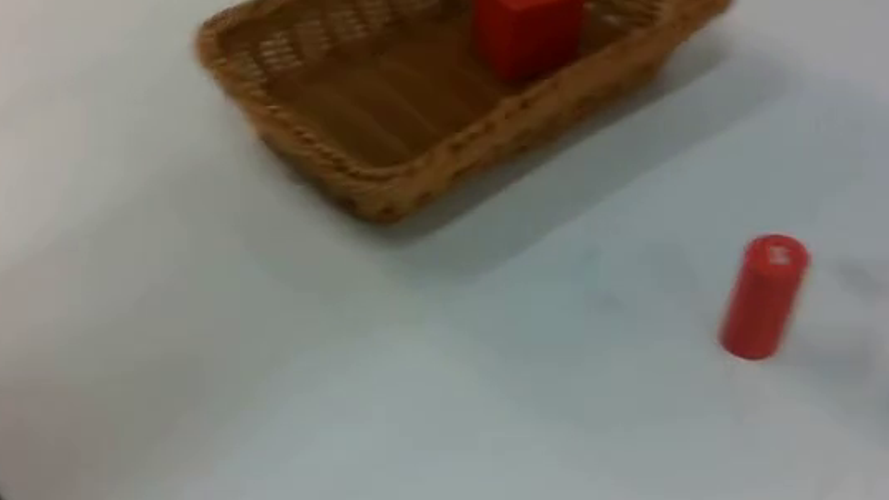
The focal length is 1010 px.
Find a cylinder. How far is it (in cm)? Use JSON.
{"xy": [765, 295], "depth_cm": 46.2}
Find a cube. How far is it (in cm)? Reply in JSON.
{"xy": [525, 19], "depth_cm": 60.3}
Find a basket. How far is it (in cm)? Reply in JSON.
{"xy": [341, 169], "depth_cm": 52.4}
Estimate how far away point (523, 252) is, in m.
0.56
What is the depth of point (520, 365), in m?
0.50
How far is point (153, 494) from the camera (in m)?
0.46
